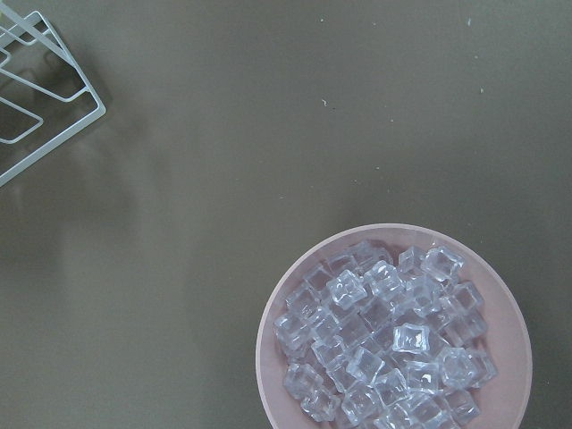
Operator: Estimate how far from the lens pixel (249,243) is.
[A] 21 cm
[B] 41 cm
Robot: B
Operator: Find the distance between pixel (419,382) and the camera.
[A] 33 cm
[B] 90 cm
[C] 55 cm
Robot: A
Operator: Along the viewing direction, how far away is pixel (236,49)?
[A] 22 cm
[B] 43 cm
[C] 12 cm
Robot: B
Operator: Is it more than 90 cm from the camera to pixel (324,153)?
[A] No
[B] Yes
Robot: A
